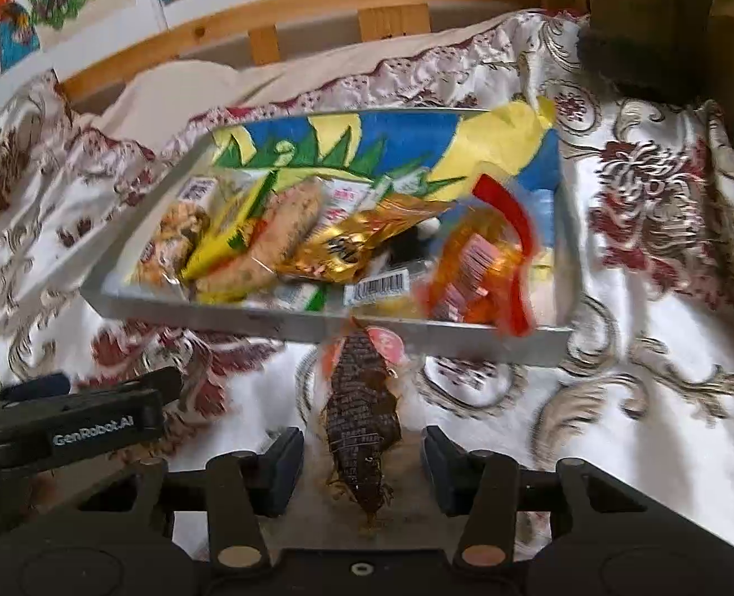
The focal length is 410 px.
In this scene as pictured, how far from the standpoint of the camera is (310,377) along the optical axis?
23.2cm

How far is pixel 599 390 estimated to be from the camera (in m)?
0.180

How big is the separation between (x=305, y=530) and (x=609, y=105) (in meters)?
0.443

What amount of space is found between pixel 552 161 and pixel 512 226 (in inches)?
6.39

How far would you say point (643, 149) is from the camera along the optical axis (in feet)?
0.955

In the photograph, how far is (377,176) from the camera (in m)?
0.360

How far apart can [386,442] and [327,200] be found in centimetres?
20.6

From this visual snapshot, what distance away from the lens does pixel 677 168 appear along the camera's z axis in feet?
0.805

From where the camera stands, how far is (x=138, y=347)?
0.277m

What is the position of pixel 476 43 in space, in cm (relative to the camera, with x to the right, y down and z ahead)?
(15.7, -37.4, 50.9)

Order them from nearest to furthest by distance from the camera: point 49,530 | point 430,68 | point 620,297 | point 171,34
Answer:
point 49,530 < point 620,297 < point 430,68 < point 171,34

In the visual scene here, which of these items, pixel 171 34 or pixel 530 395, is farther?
pixel 171 34

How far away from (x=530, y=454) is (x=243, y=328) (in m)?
0.182

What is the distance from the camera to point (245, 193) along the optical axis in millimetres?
309

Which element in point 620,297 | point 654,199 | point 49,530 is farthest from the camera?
point 654,199

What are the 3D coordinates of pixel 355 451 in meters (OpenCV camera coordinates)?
(-0.004, 0.051, 0.132)

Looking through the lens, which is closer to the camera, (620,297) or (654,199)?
(620,297)

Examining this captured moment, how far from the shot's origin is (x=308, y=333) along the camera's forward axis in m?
0.237

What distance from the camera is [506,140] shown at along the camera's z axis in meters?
0.346

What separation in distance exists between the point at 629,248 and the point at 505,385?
0.150m

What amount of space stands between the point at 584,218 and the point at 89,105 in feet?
2.893

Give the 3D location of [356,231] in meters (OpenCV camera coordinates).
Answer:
(-0.006, -0.040, 0.248)

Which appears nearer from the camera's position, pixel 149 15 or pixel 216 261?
pixel 216 261
